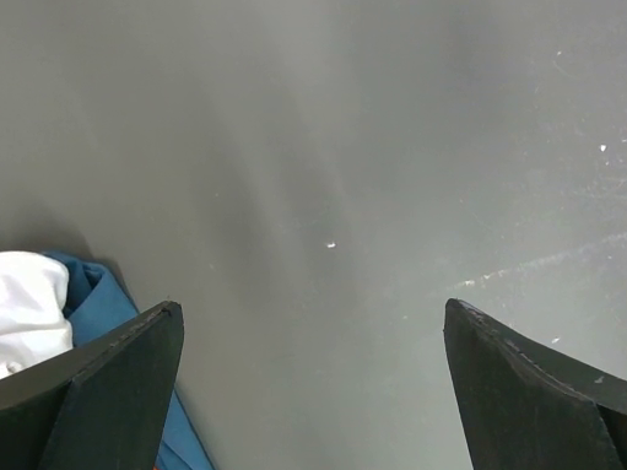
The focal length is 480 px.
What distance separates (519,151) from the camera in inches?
8.53

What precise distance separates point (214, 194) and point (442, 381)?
6.11 inches

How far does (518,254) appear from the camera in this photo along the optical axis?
227 mm

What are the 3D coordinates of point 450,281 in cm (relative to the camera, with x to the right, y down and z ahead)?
(6.8, 2.3, 23.7)

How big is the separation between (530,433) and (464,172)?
15.4 centimetres

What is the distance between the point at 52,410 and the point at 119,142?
208mm

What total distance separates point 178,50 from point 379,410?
21.6 cm

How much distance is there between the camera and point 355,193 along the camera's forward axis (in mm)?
237

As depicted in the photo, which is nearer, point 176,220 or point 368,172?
point 368,172

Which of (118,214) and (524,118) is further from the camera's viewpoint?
(118,214)

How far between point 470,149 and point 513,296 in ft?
0.244

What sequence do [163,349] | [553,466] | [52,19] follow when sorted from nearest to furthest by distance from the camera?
[553,466]
[163,349]
[52,19]

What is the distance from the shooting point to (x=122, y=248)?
0.273 m

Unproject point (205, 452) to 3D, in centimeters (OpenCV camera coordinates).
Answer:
(-6.8, 13.6, 29.4)

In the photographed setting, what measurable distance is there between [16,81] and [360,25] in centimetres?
18.9

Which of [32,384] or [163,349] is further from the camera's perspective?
[163,349]

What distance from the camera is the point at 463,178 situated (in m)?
0.225

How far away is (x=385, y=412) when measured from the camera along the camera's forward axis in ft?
0.859

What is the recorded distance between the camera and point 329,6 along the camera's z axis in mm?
220

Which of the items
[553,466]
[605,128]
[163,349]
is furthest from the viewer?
[605,128]

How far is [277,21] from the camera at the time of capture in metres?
0.226

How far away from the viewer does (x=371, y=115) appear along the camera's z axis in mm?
227

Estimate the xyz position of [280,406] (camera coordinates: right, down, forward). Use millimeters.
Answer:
(-19, 100, 275)
